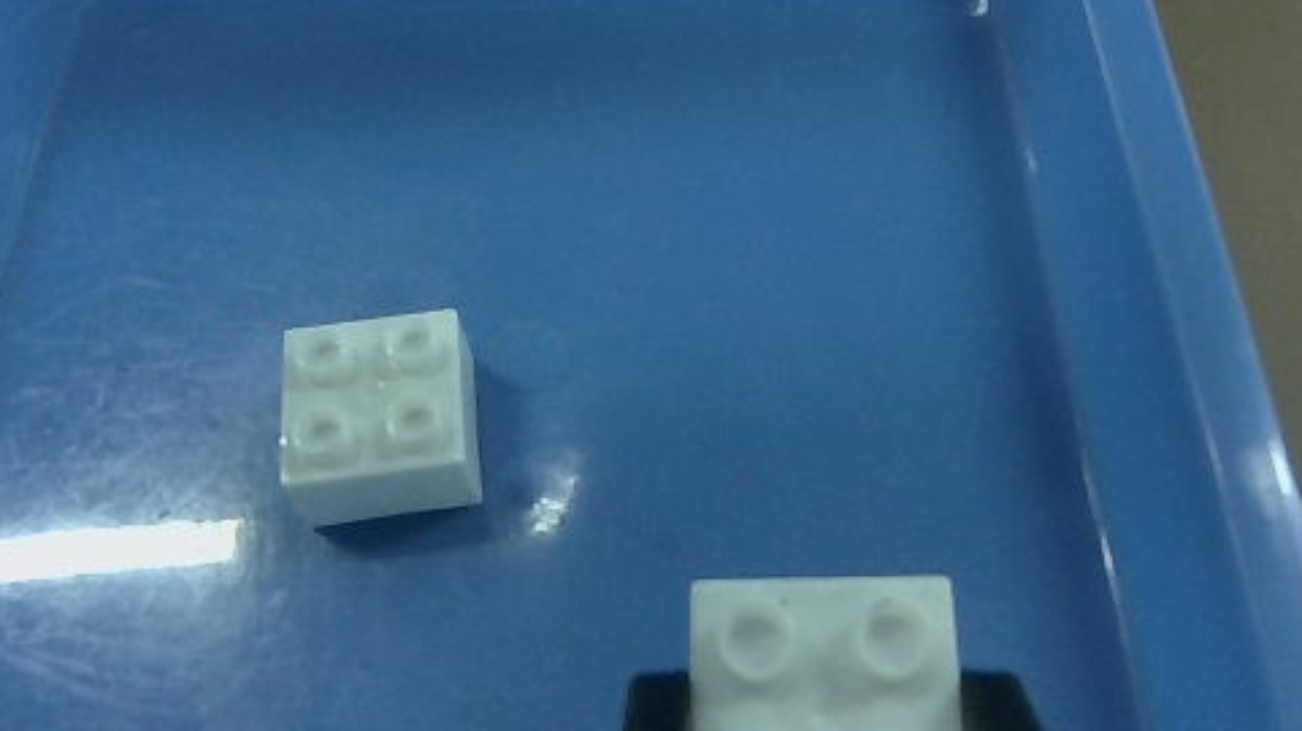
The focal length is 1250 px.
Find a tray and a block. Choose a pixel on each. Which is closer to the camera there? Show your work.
Tray: at (759, 101), depth ≈ 28.5 cm
Block: at (824, 678), depth ≈ 14.6 cm
Comparison: 14.6 < 28.5
Answer: block
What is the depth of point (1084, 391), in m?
0.244
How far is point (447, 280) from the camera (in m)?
0.260
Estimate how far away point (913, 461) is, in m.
0.239
